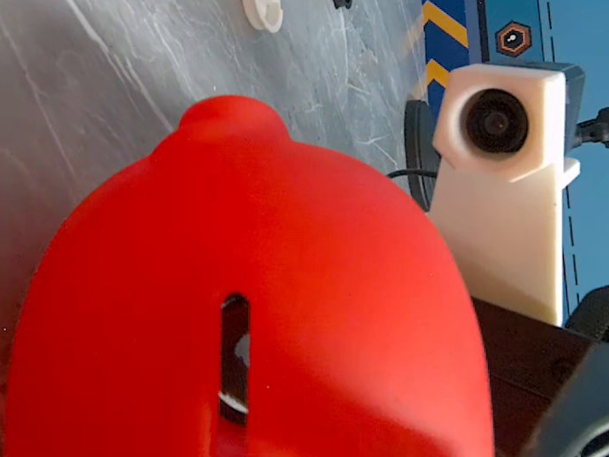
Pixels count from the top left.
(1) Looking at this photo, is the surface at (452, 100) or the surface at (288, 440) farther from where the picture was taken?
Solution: The surface at (452, 100)
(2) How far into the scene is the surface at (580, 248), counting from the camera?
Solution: 78.5 cm
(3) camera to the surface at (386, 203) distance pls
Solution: 10.4 cm
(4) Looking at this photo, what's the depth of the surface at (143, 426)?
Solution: 8.5 cm
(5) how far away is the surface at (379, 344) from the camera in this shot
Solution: 9.2 cm
